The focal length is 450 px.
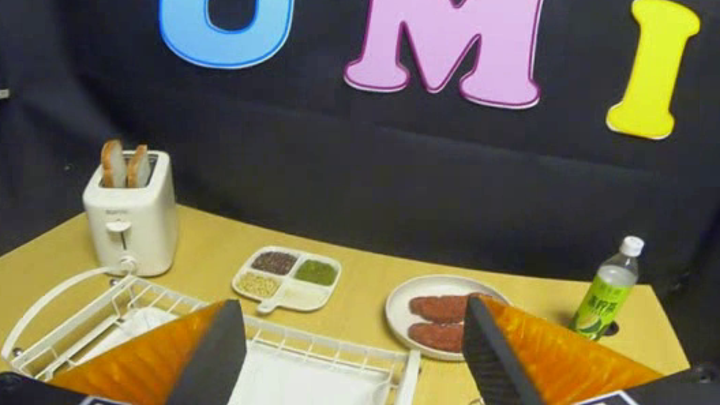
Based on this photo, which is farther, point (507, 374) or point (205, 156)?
point (205, 156)

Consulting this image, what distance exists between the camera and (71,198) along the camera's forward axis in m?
1.02

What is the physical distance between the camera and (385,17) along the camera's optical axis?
0.69m

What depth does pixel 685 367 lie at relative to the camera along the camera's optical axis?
19.53 inches

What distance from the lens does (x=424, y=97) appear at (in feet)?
2.46

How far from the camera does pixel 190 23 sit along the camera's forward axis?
746 mm

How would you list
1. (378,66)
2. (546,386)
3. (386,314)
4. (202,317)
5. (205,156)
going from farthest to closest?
(205,156), (378,66), (386,314), (202,317), (546,386)

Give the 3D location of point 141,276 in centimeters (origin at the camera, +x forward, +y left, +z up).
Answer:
(63.9, 34.0, -14.5)

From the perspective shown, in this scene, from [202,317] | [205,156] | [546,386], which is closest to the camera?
[546,386]

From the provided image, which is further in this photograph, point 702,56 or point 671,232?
point 671,232

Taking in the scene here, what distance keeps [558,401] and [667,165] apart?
2.843 feet

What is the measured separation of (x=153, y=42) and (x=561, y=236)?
0.93 metres

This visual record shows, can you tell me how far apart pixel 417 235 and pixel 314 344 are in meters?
0.39

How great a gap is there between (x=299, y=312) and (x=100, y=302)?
0.28 metres

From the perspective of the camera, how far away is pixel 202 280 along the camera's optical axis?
665 mm

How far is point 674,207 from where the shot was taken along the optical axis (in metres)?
0.77

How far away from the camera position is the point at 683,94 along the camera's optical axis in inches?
26.28

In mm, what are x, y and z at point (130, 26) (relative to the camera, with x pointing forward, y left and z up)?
(767, 481, 395)

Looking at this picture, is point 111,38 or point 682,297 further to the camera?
point 682,297

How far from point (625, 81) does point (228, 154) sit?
77.7 centimetres

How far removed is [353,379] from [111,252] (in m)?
0.39

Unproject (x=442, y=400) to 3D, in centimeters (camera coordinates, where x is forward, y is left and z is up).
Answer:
(48.4, -9.6, -27.7)

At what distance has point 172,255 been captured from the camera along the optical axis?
0.68 metres
